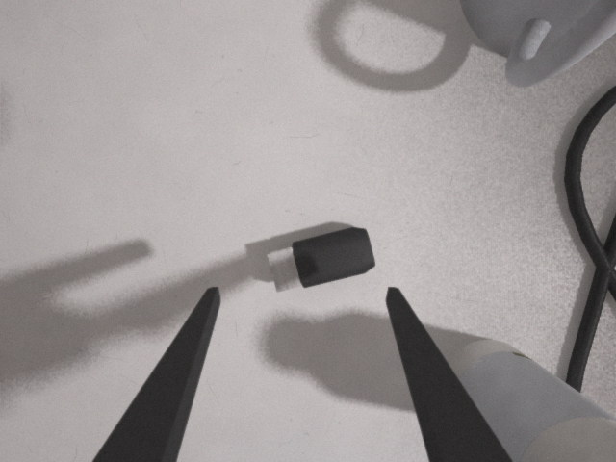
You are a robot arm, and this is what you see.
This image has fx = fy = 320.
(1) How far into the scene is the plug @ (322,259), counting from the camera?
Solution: Approximately 0.158 m.
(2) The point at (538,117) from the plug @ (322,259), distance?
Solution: Just about 0.134 m.
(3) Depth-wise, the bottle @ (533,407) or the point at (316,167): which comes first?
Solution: The bottle @ (533,407) is nearer.
